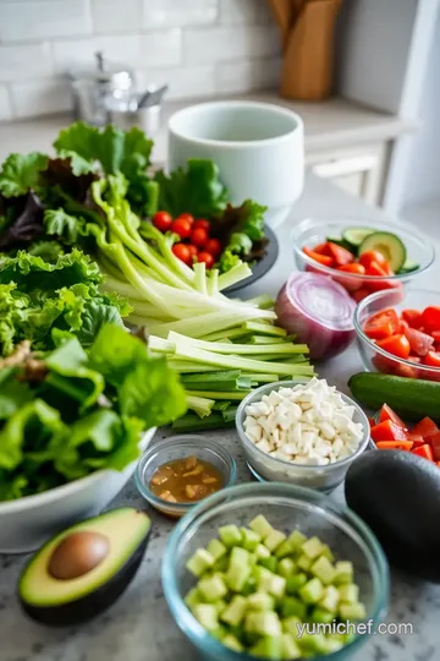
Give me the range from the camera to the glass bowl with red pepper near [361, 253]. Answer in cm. 101.7 cm from the camera.
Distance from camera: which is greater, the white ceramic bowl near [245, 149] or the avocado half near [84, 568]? The white ceramic bowl lies farther out.
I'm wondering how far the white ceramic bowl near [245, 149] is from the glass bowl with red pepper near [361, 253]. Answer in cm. That's roughly 16.1 cm.
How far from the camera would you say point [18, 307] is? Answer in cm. It's roughly 76.3 cm from the lens.
